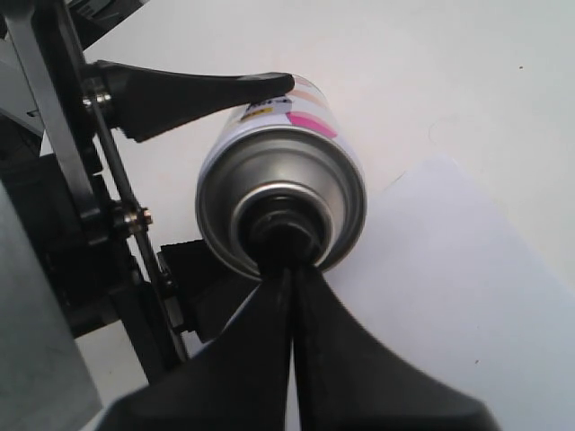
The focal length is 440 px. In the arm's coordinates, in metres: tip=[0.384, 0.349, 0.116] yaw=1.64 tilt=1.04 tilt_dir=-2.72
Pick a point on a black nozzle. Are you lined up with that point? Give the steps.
Black nozzle: at (286, 232)
Where the gripper would land if lowered vertically: (421, 401)
Offset right in the image ≈ 0.002 m
Offset up in the image ≈ 0.025 m
Image right, in the arm's axes = (cos(yaw), sin(yaw)) = (cos(1.64), sin(1.64)) = (-0.069, 0.998)
Image up, in the arm's axes = (-sin(yaw), cos(yaw)) = (-0.998, -0.069)
Move = offset right · image right + offset up · image up = 0.002 · (-0.069, 0.998) + 0.025 · (-0.998, -0.069) = (-0.025, 0.000) m
New position = tip + move = (0.384, 0.349) + (-0.025, 0.000) = (0.359, 0.349) m
Length of the move = √((-0.025)² + 0.000²) = 0.025 m
Lined up (within 0.02 m)? 0.025 ≥ 0.02, so no
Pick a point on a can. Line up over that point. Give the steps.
Can: at (282, 194)
Where the gripper would land if lowered vertically: (421, 401)
Offset right in the image ≈ 0.001 m
Offset up in the image ≈ 0.038 m
Image right, in the arm's axes = (cos(yaw), sin(yaw)) = (cos(1.64), sin(1.64)) = (-0.069, 0.998)
Image up, in the arm's axes = (-sin(yaw), cos(yaw)) = (-0.998, -0.069)
Move = offset right · image right + offset up · image up = 0.001 · (-0.069, 0.998) + 0.038 · (-0.998, -0.069) = (-0.038, -0.002) m
New position = tip + move = (0.384, 0.349) + (-0.038, -0.002) = (0.346, 0.347) m
Length of the move = √((-0.038)² + (-0.002)²) = 0.038 m
Lined up already (within 0.02 m)? 0.038 ≥ 0.02, so no
